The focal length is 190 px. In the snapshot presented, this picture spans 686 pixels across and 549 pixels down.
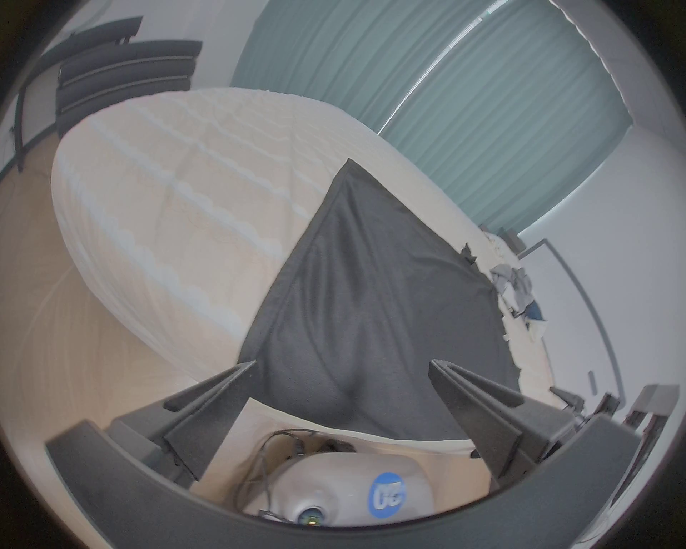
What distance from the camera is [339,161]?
1.227 feet

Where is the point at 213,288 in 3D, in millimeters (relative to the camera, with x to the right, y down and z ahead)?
(-99, 10, 125)

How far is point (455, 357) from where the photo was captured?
9.15 inches

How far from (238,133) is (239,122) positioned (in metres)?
0.060

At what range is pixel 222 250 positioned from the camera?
0.141 meters

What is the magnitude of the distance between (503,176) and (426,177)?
889 mm

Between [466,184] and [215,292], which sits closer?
[215,292]

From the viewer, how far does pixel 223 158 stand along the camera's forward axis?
0.191 meters

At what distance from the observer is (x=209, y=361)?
119 millimetres

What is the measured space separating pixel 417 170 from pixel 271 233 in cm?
129.2

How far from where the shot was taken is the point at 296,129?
1.201 ft

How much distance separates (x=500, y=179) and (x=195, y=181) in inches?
81.16

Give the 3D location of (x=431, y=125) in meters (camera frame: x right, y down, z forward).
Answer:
(0.707, -1.197, 1.151)

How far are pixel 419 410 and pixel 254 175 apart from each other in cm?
33.5

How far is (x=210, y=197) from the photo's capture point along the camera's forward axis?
155mm

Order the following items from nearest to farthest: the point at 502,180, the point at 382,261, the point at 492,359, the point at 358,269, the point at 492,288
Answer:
1. the point at 358,269
2. the point at 382,261
3. the point at 492,359
4. the point at 492,288
5. the point at 502,180

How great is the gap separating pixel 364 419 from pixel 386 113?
1791 millimetres

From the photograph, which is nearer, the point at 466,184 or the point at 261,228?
the point at 261,228

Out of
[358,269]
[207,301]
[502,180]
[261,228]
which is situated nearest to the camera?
[207,301]

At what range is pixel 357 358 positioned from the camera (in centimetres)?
15.5

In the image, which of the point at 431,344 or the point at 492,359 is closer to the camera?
the point at 431,344

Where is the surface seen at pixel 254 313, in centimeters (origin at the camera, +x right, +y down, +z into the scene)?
(-6.8, 3.0, 13.5)

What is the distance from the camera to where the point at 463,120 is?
1036mm
